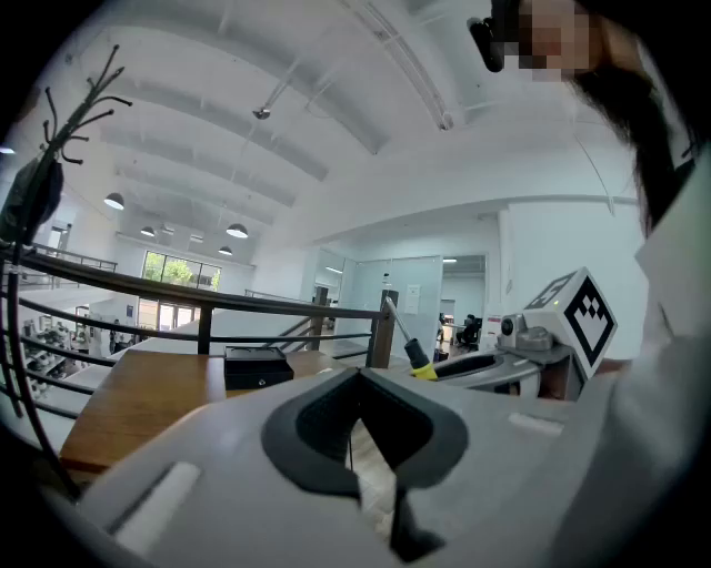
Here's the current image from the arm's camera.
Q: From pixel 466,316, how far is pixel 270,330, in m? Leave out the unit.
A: 5.37
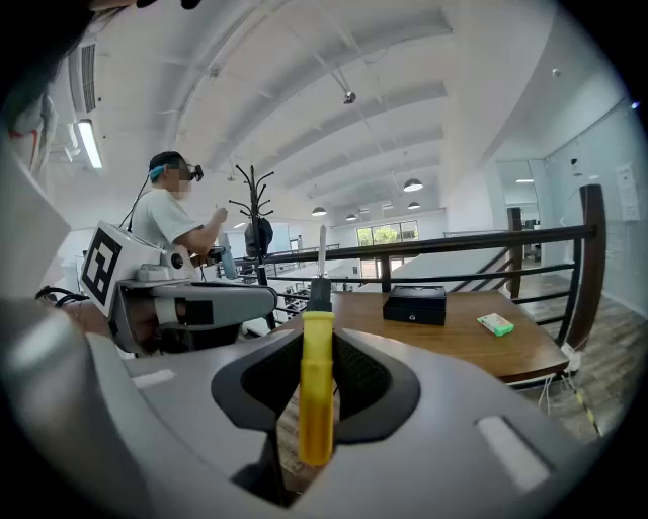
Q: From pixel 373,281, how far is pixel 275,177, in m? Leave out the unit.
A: 4.81
